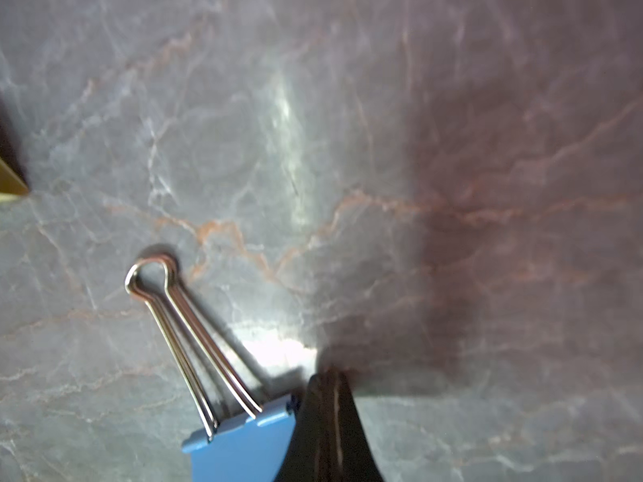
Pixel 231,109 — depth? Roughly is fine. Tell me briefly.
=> From the lens, pixel 231,109 is about 8cm away.
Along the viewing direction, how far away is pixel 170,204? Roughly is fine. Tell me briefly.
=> Pixel 170,204 has a depth from the camera of 9cm.
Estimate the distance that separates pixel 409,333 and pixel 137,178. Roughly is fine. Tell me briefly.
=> The direct distance between pixel 409,333 and pixel 137,178 works out to 10cm.
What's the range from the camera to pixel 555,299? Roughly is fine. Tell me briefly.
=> Pixel 555,299 is at a depth of 8cm.
